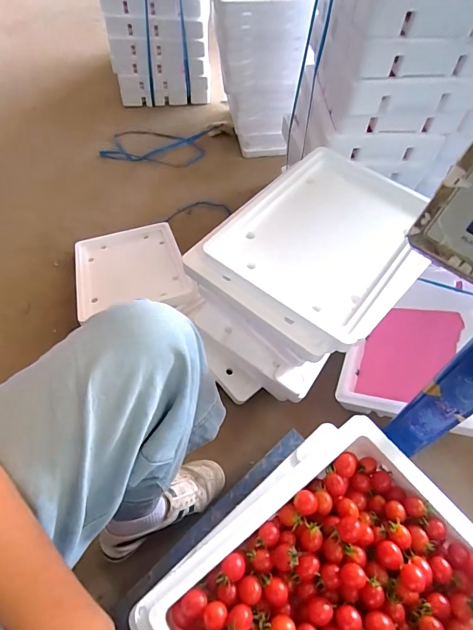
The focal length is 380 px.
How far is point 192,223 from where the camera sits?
1.190 meters

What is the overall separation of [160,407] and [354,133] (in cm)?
69.5

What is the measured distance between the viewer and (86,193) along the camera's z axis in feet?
4.091

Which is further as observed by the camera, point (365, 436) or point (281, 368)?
point (281, 368)

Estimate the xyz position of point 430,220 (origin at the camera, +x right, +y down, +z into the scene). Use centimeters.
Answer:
(15.1, -7.4, 29.7)

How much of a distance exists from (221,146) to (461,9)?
86.0cm

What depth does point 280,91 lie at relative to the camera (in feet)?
3.713

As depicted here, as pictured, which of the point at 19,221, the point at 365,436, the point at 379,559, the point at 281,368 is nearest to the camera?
the point at 379,559

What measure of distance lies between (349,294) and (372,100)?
0.420 m

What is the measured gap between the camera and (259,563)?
420mm

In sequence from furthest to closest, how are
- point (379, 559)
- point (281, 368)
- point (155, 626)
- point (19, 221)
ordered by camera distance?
point (19, 221) > point (281, 368) > point (379, 559) > point (155, 626)

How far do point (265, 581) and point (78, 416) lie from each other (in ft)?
0.868

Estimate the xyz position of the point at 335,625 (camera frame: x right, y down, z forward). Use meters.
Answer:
(0.100, 0.314, 0.386)

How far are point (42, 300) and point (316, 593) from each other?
2.811ft

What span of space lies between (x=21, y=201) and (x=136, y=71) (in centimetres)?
63.1

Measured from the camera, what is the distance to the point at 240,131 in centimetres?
126.6

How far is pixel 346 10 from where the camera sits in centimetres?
71.2

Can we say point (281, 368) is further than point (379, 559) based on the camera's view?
Yes

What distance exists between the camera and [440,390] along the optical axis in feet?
1.532

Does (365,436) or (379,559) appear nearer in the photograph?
(379,559)

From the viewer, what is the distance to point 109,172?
1282 millimetres

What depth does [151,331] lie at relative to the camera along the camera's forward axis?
37.7cm

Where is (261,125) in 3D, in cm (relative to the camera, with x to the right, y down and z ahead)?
(8.2, -61.4, 124.0)
